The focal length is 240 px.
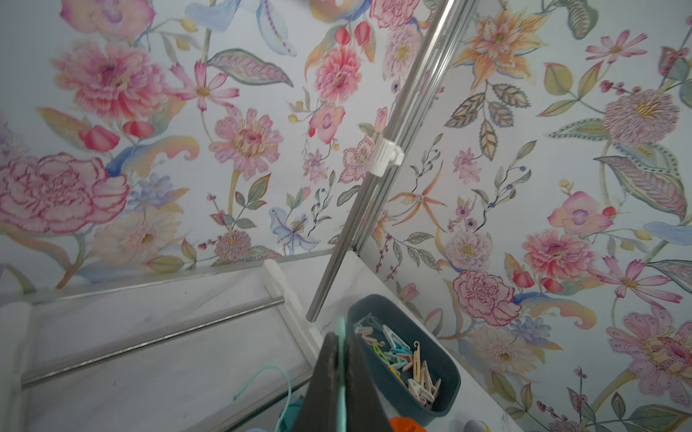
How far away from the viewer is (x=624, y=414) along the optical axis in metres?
0.475

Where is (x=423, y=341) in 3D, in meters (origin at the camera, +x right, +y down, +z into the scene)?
(0.186, 0.284, 0.560)

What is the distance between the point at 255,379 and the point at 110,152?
42.0 cm

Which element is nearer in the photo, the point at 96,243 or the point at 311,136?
the point at 96,243

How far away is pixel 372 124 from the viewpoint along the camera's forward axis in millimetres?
711

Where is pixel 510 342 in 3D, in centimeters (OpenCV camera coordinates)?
(42.1, 30.9, 60.6)

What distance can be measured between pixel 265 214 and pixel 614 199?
76.7 cm

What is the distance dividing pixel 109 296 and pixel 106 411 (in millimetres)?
191

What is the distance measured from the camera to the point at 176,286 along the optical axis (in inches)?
19.55

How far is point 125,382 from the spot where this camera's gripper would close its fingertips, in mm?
428

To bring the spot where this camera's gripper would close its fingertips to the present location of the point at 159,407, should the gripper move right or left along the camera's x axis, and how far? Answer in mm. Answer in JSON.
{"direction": "left", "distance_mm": 251}

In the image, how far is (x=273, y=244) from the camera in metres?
0.712

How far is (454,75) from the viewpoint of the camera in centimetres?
70.9

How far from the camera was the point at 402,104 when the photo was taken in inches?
13.14

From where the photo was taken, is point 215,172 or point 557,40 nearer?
point 215,172

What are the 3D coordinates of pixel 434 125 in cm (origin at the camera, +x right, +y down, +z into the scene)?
(28.5, -24.8, 75.0)

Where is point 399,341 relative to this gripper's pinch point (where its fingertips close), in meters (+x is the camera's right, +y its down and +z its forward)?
(0.136, 0.244, 0.486)

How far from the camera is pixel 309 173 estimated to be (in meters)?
0.665

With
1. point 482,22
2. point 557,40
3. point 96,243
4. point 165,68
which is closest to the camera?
point 165,68

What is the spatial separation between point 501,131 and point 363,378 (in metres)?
0.725

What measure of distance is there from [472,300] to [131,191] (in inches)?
32.18

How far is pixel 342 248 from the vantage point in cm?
41.7

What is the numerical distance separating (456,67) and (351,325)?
2.352ft

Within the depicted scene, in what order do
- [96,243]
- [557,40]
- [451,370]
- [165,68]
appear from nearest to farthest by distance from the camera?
[165,68]
[96,243]
[451,370]
[557,40]

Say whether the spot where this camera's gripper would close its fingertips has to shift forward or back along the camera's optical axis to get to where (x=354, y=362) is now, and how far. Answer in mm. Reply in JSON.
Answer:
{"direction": "back", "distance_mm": 19}

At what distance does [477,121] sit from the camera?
66.5cm

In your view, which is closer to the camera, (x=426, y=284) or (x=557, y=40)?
(x=557, y=40)
